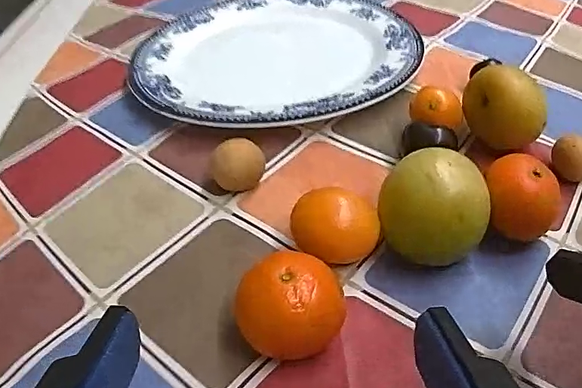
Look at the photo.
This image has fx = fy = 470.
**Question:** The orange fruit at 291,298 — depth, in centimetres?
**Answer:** 15 cm

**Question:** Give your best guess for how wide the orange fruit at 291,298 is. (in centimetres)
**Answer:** 4 cm

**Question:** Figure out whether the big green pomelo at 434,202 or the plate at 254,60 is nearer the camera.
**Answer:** the big green pomelo

